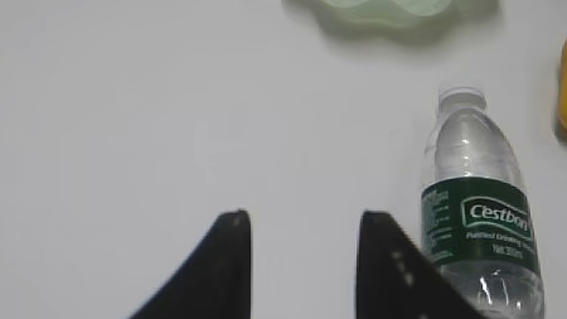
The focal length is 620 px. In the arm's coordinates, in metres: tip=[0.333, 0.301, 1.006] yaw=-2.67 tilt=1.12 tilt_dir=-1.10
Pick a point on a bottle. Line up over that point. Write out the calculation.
Bottle: pixel (480, 214)
Where the gripper would land: below the image
Gap right in the image ≈ 0.105 m
Gap up in the image ≈ 0.126 m
Image right, in the arm's axes = (cos(yaw), sin(yaw)) = (cos(-2.67), sin(-2.67)) = (-0.891, -0.454)
Image up, in the arm's axes = (-sin(yaw), cos(yaw)) = (0.454, -0.891)
Move = gap right * image right + gap up * image up = 0.105 * (-0.891, -0.454) + 0.126 * (0.454, -0.891) = (-0.036, -0.160) m
New position = tip + move = (0.333, 0.301) + (-0.036, -0.160) = (0.297, 0.141) m
Distance to move = sqrt((-0.036)^2 + (-0.160)^2) = 0.164 m
Lined up to begin with (within 0.02 m)? 0.164 >= 0.02, so no
